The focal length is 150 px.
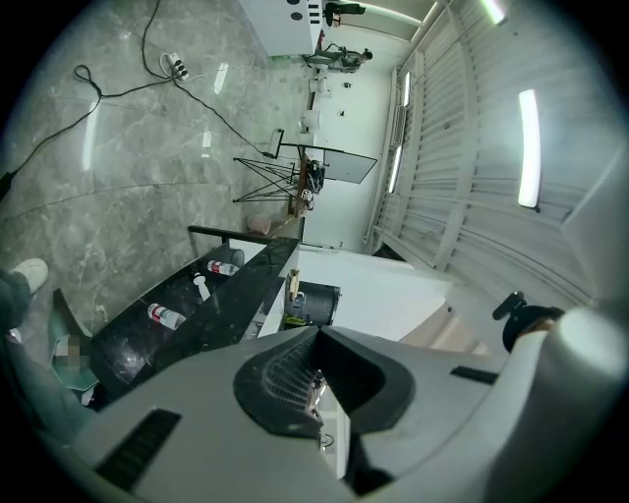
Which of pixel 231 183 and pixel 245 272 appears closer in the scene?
pixel 245 272

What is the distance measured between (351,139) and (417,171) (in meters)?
2.53

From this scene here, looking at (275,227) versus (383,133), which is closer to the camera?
(275,227)

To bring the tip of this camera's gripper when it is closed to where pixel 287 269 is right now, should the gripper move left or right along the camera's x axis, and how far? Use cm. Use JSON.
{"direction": "left", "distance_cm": 14.6}

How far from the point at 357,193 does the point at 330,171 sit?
6.369ft

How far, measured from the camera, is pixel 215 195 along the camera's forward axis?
1.17 meters

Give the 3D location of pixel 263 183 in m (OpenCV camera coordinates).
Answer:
(-0.849, -1.138, 2.148)

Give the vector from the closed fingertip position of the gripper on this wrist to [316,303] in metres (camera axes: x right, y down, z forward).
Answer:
(-0.014, 0.553, 1.696)

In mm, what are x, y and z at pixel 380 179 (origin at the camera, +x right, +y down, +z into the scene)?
(2081, -2486, 4358)

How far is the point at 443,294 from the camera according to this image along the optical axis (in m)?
1.51

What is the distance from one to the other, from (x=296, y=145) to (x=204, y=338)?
2870mm

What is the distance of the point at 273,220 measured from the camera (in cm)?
292.2

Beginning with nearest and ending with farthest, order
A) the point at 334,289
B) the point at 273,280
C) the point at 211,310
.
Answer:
the point at 211,310 → the point at 273,280 → the point at 334,289

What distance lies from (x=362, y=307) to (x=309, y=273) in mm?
1186

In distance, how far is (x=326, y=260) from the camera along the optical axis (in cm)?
155.4

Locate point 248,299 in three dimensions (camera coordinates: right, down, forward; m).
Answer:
(-0.189, 0.121, 0.375)

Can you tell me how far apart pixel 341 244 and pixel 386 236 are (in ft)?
6.33

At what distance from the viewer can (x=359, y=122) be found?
12.602ft

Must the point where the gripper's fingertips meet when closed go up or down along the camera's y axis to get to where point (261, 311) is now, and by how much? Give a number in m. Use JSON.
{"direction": "down", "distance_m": 0.105}

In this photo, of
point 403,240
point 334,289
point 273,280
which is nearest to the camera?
point 273,280

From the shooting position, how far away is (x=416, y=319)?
260.1cm

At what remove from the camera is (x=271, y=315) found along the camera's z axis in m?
0.52

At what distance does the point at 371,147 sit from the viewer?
412.3cm

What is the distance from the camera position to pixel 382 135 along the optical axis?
3.91 meters

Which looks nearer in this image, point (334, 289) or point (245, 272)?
point (245, 272)

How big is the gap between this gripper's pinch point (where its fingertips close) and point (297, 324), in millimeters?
901

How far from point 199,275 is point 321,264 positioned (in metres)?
1.10
